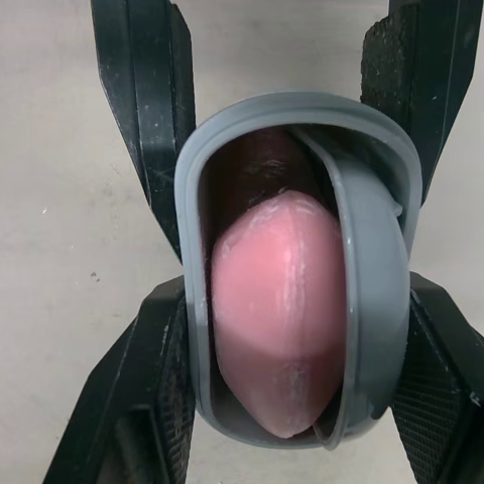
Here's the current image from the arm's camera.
Q1. Can I get the width of the pink soap bar (cm)?
A1. 2.2 centimetres

Q2. What's the overall length of the pink soap bar (cm)?
A2. 4.1 centimetres

Q3. What distance separates the pink soap bar from the camera (cm)?
A3. 5.9 centimetres

